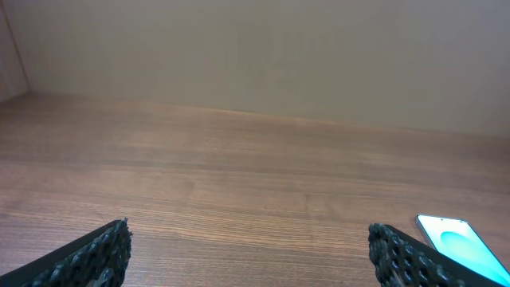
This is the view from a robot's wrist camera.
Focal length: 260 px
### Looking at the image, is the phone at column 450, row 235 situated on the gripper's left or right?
Right.

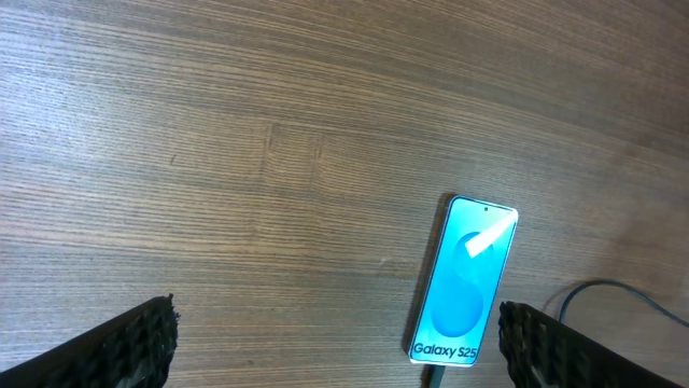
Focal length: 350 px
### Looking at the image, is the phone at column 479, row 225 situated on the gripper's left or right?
Right.

